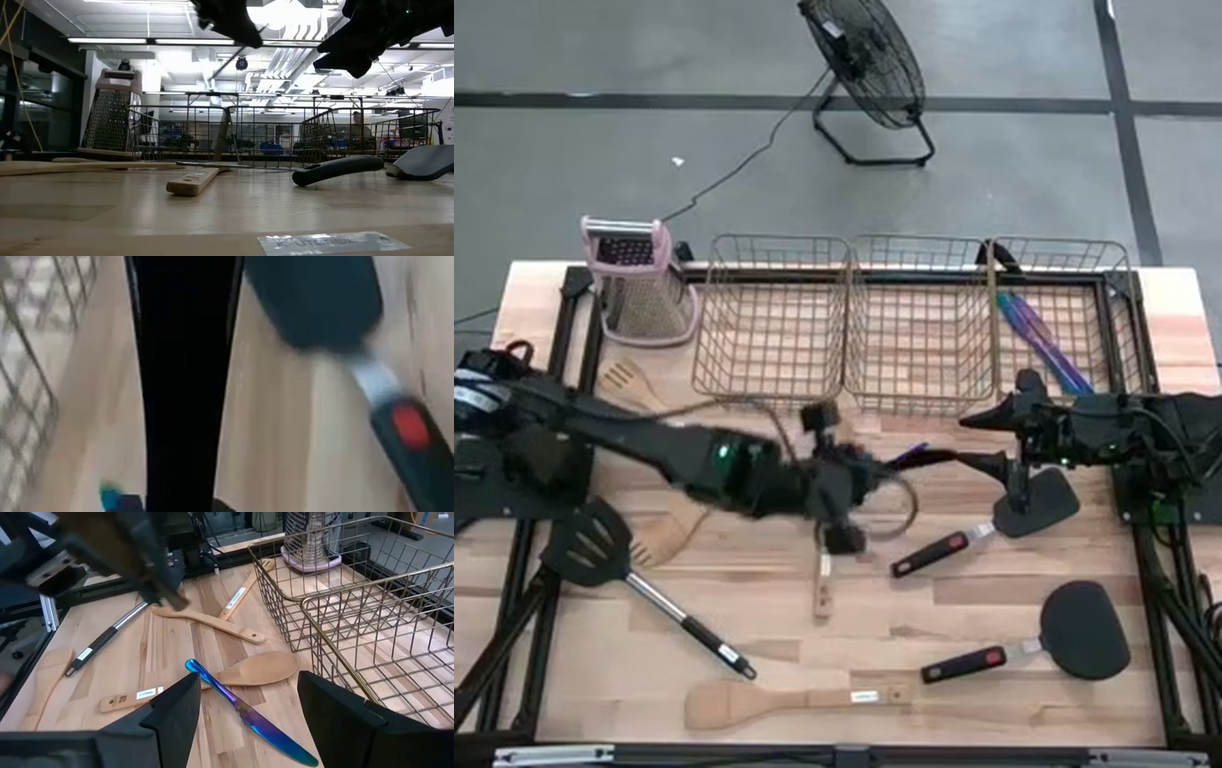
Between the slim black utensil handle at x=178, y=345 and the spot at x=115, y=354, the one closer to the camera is the slim black utensil handle at x=178, y=345.
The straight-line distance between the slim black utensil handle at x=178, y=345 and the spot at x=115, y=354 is 13.0 inches.
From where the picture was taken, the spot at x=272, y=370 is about 14.2 inches away.
